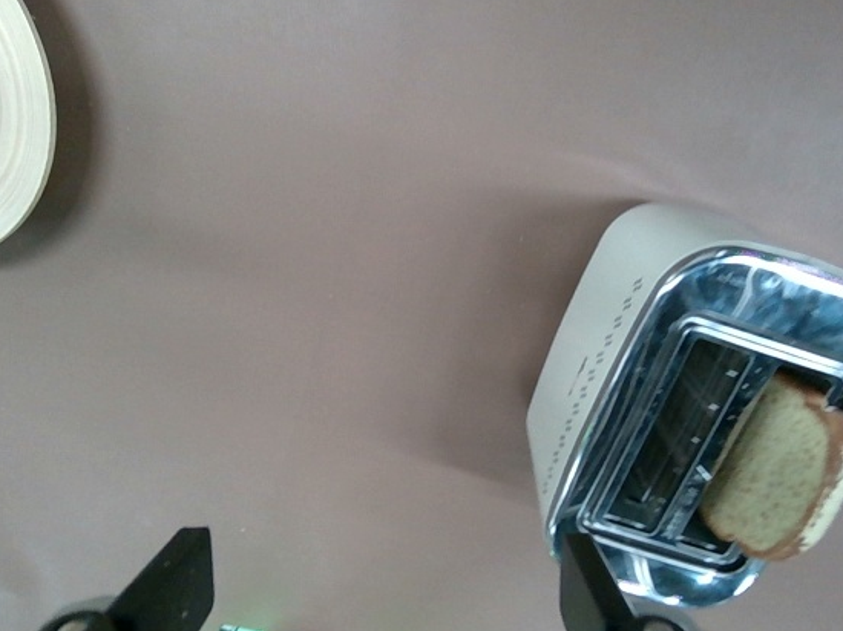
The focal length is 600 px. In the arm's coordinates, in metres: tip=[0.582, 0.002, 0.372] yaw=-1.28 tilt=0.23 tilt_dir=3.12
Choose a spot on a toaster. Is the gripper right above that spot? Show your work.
Toaster: pixel (688, 311)
Going straight down, the gripper lands at: (444, 256)
Offset right in the picture ≈ 0.146 m
Offset up in the picture ≈ 0.006 m (as if seen from straight overhead; perspective puts the point's pixel below the landing spot)
Picture right, in the arm's axes = (cos(yaw), sin(yaw)) = (cos(-1.28), sin(-1.28)) = (0.287, -0.958)
Picture up, in the arm's axes = (-sin(yaw), cos(yaw)) = (0.958, 0.287)
Move = offset right * picture right + offset up * picture up = 0.146 * (0.287, -0.958) + 0.006 * (0.958, 0.287) = (0.048, -0.138) m
New position = tip + move = (0.582, 0.002) + (0.048, -0.138) = (0.630, -0.136) m
Distance to move = sqrt(0.048^2 + (-0.138)^2) = 0.146 m
Lined up (within 0.02 m)? 0.146 >= 0.02, so no
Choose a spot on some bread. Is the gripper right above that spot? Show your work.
Bread: pixel (776, 490)
Going straight down, the gripper lands at: (444, 256)
Offset right in the picture ≈ 0.202 m
Offset up in the picture ≈ -0.096 m
Picture right, in the arm's axes = (cos(yaw), sin(yaw)) = (cos(-1.28), sin(-1.28)) = (0.287, -0.958)
Picture up, in the arm's axes = (-sin(yaw), cos(yaw)) = (0.958, 0.287)
Move = offset right * picture right + offset up * picture up = 0.202 * (0.287, -0.958) + (-0.096) * (0.958, 0.287) = (-0.034, -0.221) m
New position = tip + move = (0.582, 0.002) + (-0.034, -0.221) = (0.548, -0.219) m
Distance to move = sqrt((-0.034)^2 + (-0.221)^2) = 0.224 m
Lined up (within 0.02 m)? 0.224 >= 0.02, so no
